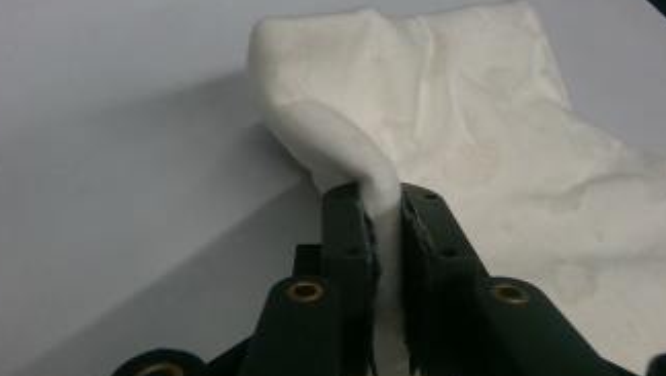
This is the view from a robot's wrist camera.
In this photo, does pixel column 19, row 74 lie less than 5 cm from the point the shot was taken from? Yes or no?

No.

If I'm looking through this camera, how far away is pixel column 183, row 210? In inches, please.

4.3

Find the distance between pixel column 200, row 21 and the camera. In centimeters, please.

14.2

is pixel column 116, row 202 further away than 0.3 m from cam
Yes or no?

No.

